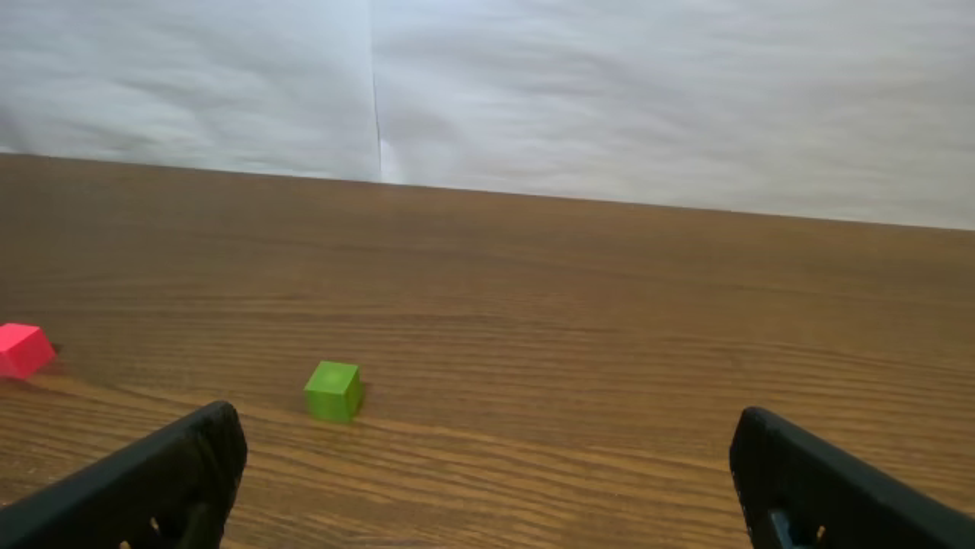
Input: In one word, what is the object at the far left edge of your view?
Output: Cube
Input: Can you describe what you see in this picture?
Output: Two small cubes, one green and one pinkish red, sit on a wooden surface in front of a white backdrop, with two dark gripper fingers in the lower corners.
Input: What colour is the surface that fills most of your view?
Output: The surface is brown.
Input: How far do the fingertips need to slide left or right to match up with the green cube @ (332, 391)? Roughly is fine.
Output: 96 millimeters to the left
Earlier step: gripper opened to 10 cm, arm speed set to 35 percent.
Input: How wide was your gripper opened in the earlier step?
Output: 10 cm
